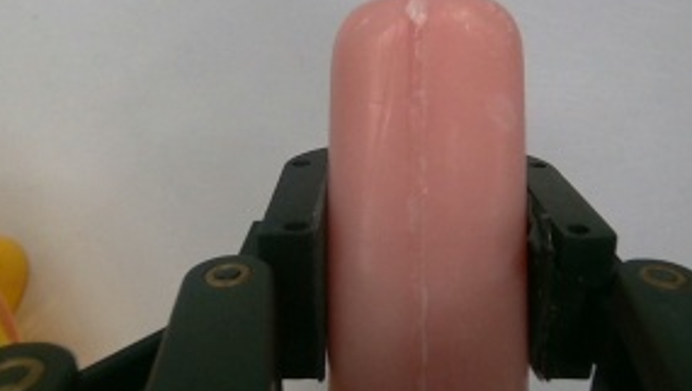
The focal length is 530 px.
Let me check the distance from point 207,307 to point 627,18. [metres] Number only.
0.20

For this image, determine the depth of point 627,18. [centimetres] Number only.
20

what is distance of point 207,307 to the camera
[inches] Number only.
3

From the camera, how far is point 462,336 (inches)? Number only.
3

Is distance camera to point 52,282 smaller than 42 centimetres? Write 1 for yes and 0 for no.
1

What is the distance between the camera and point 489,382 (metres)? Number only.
0.07

